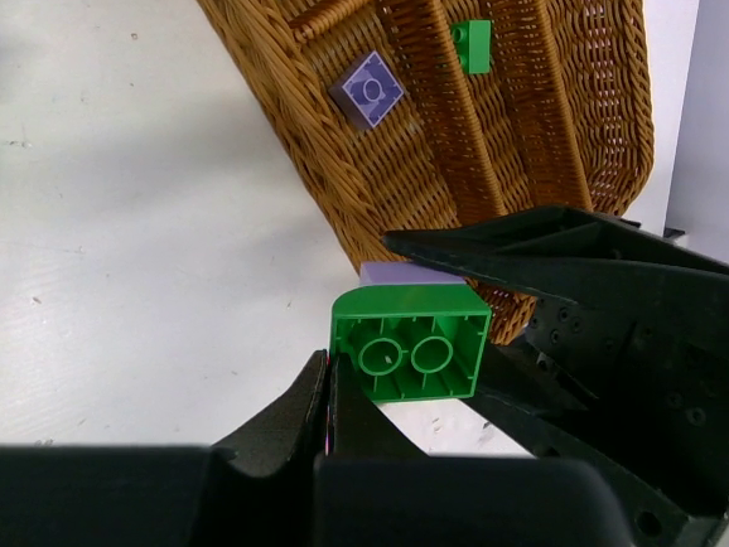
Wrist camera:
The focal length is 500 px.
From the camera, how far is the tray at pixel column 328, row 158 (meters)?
0.257 meters.
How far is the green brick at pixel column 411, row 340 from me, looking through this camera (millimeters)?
147 millimeters.
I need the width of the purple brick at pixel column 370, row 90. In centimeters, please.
3.7 centimeters.
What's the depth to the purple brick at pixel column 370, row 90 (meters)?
0.297 meters.
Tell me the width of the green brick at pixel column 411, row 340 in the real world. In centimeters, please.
4.6 centimeters.
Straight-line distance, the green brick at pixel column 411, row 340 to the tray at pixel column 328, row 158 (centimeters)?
14.2 centimeters.
